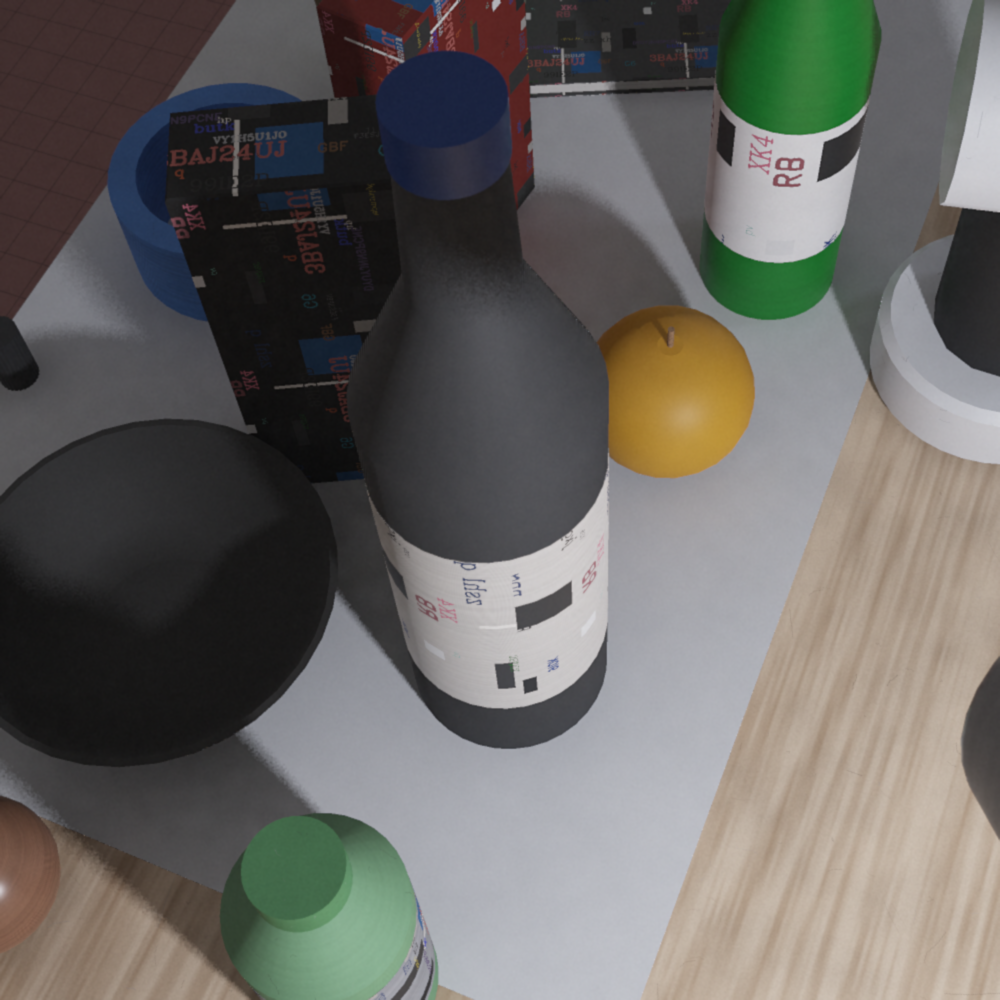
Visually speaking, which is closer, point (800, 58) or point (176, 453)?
point (800, 58)

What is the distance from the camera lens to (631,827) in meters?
0.570

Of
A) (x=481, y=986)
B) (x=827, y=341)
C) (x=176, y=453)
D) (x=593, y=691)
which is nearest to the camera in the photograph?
(x=481, y=986)

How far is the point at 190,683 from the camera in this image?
1.987 ft

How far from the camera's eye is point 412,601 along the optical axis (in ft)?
1.658

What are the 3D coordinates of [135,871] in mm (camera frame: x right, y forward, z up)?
(-135, 574, -137)

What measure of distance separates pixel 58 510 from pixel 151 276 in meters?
0.126

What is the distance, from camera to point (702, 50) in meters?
0.756

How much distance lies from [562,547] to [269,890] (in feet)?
0.429

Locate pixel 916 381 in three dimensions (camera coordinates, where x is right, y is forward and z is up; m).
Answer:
(0.167, 0.623, 0.048)

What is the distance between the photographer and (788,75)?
22.12 inches

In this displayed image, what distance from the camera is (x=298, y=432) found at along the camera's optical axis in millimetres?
619

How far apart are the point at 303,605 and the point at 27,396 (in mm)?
179

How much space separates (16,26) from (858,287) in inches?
50.62

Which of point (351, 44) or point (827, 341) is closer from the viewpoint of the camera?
point (351, 44)

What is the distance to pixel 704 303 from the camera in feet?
2.263

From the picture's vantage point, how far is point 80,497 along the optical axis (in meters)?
0.627
